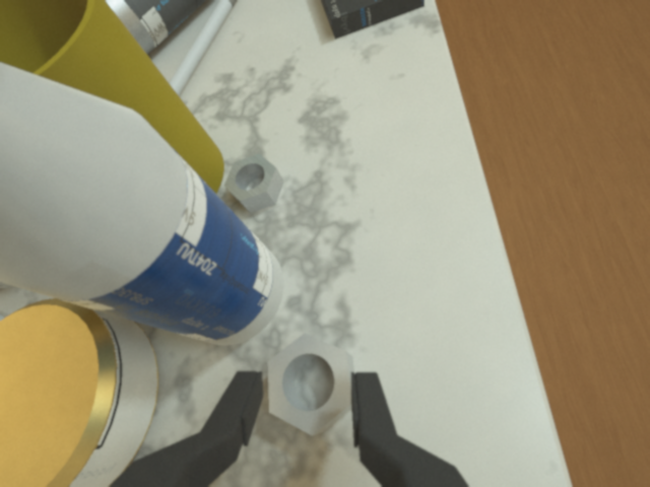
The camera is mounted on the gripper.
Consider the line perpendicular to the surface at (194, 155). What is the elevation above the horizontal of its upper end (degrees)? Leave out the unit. 0
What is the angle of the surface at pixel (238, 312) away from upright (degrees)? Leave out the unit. 0
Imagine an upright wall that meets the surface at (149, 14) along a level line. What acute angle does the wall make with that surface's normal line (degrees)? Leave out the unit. 86
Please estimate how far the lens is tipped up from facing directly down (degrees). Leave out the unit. 27
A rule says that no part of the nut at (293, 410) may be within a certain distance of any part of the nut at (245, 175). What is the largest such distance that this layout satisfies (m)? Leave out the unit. 0.075
